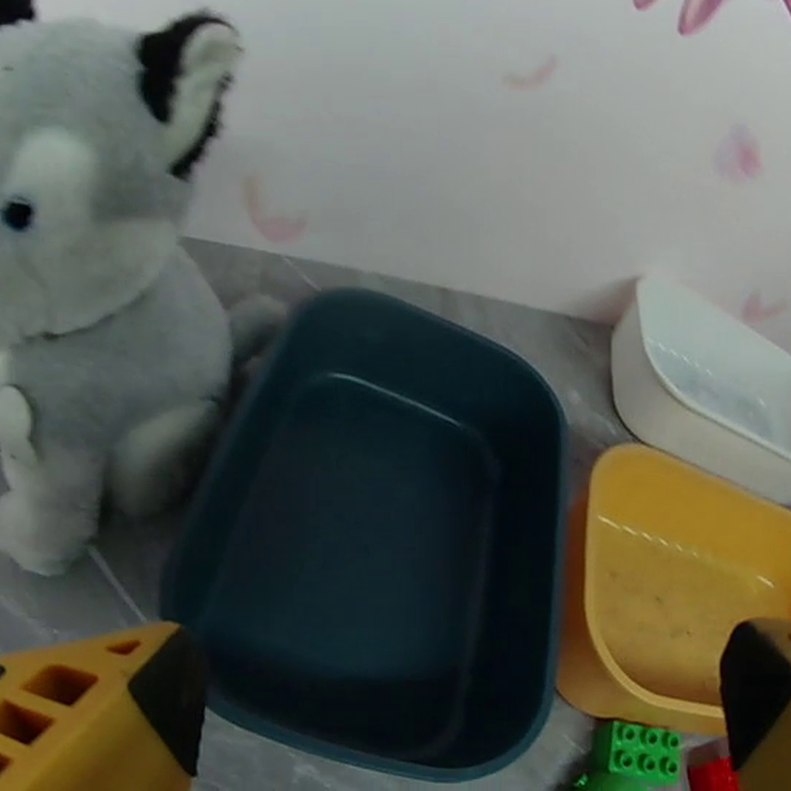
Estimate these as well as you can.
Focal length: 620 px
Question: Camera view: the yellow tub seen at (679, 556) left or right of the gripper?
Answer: Right

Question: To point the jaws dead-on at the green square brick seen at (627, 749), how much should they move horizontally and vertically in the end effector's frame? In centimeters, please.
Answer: Right 8.3 cm, down 21.7 cm

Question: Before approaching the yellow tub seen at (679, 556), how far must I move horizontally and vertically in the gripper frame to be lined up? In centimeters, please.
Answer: Right 14.8 cm, down 21.6 cm

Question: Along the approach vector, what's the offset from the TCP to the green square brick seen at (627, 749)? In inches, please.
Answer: 3.3 in

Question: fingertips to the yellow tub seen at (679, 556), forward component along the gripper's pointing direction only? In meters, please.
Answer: 0.229 m

